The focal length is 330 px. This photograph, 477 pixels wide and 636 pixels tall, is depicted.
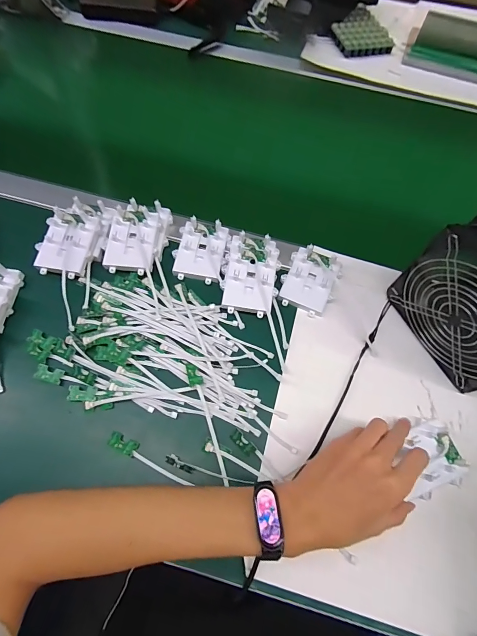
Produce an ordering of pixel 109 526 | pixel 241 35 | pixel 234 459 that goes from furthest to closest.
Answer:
pixel 241 35
pixel 234 459
pixel 109 526

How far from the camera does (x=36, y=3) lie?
626 mm

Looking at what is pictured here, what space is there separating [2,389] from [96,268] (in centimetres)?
17.2

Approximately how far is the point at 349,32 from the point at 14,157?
0.702 metres

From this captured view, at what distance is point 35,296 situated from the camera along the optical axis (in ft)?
1.362

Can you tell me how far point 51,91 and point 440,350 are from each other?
921 mm

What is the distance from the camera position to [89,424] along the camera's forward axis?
35.6cm

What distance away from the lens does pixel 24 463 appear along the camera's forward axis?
1.119ft

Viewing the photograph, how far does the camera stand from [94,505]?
279mm

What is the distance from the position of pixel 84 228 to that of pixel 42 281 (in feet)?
0.278

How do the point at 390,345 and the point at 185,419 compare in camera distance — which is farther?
the point at 390,345

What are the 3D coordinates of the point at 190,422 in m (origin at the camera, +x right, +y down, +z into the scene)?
(-0.051, 0.112, 0.361)

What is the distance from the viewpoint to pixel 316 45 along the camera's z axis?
2.153ft

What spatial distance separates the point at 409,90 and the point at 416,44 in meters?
0.114

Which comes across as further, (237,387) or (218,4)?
(218,4)

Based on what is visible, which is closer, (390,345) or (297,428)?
(297,428)

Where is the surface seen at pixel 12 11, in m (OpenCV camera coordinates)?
(-0.444, -0.602, 0.655)

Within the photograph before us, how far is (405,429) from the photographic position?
0.353 m

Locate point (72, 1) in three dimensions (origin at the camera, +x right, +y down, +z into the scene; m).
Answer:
(-0.324, -0.617, 0.650)

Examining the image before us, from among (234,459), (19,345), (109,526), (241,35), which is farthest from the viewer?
(241,35)

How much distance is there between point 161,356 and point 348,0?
0.814m

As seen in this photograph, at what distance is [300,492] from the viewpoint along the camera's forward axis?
0.946 feet

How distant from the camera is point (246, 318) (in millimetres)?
416
